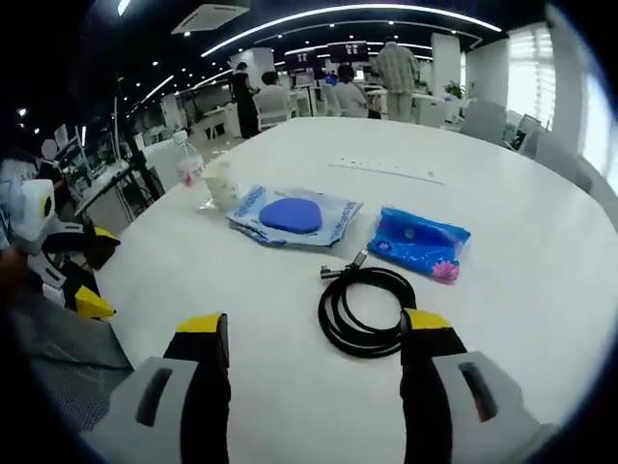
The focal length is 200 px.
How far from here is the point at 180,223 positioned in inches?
14.79

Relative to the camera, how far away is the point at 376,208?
339 mm

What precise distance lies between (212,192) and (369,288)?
32.1 cm

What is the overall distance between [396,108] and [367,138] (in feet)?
7.278

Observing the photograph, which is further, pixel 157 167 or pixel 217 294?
pixel 157 167

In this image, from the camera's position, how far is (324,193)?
1.276 ft

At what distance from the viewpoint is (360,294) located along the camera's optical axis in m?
0.222

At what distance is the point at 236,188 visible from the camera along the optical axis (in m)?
0.378

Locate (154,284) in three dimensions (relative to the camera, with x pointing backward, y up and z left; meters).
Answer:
(-0.254, -0.093, 0.263)

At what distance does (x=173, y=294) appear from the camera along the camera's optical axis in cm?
24.0

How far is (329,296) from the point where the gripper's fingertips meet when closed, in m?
0.097

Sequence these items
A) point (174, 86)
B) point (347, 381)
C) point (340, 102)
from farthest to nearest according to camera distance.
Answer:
1. point (174, 86)
2. point (340, 102)
3. point (347, 381)

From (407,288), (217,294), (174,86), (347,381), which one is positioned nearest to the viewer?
(347,381)

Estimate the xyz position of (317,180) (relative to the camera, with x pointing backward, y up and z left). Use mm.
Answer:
(-433, 105, -10)

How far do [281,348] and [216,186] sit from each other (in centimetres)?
29.6

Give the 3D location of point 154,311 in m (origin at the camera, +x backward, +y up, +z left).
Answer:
(-0.216, -0.123, 0.234)

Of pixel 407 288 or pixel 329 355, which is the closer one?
pixel 329 355

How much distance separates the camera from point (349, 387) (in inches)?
5.69

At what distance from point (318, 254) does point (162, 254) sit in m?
0.292

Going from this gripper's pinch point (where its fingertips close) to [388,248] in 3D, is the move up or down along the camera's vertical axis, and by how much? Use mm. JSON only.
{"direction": "up", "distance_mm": 29}

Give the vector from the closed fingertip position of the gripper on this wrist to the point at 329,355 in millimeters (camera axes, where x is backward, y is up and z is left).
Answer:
(-45, -69, -6)

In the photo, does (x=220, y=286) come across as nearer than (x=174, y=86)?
Yes

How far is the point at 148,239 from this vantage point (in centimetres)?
35.1

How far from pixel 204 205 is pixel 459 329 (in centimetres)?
50.5

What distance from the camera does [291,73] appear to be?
2.782 meters

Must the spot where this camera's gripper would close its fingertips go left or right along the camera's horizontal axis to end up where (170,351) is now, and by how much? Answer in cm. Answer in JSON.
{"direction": "left", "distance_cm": 7.5}

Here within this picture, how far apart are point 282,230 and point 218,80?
254.96 inches
